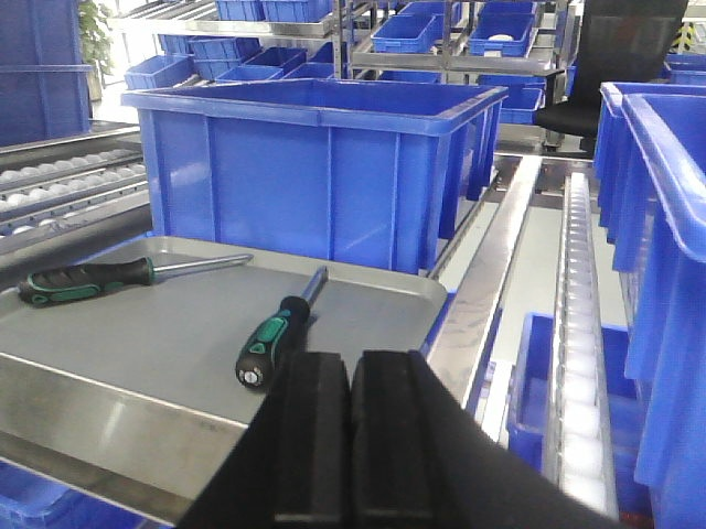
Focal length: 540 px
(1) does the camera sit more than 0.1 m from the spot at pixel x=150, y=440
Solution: Yes
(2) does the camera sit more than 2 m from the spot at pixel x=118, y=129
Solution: No
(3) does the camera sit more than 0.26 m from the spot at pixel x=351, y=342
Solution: Yes
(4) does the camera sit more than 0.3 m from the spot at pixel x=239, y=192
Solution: Yes
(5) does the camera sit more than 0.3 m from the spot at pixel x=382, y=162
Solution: Yes
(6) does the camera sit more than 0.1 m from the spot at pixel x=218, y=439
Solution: Yes
